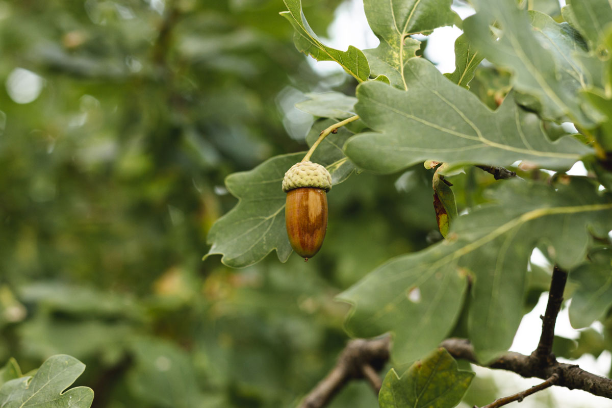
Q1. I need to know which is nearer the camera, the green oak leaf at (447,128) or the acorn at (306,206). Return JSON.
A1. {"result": "green oak leaf"}

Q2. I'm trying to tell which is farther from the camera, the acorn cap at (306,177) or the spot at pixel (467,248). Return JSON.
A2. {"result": "acorn cap at (306,177)"}

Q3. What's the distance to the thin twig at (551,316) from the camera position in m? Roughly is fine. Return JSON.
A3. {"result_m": 0.23}

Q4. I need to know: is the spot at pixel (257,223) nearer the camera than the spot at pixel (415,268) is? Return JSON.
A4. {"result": false}

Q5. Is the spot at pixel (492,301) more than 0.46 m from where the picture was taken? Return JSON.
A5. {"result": false}

